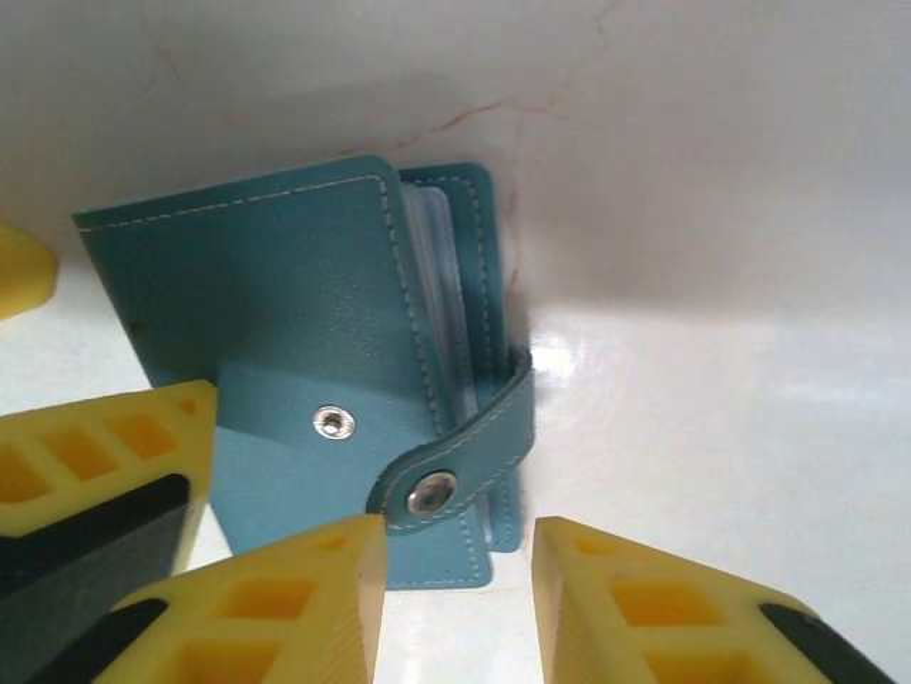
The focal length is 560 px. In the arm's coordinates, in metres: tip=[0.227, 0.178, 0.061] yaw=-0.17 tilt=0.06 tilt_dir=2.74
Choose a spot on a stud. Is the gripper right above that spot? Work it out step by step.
Stud: pixel (332, 421)
Spot straight below the gripper: (463, 499)
Gap right in the image ≈ -0.029 m
Gap up in the image ≈ 0.004 m
Image right, in the arm's axes = (cos(yaw), sin(yaw)) = (cos(-0.17), sin(-0.17)) = (0.986, -0.169)
Image up, in the arm's axes = (-sin(yaw), cos(yaw)) = (0.169, 0.986)
Move = gap right * image right + gap up * image up = -0.029 * (0.986, -0.169) + 0.004 * (0.169, 0.986) = (-0.028, 0.009) m
Target = tip + move = (0.227, 0.178) + (-0.028, 0.009) = (0.199, 0.187) m
Length of the move = sqrt((-0.028)^2 + 0.009^2) = 0.029 m
Lined up (within 0.02 m)? 0.029 >= 0.02, so no
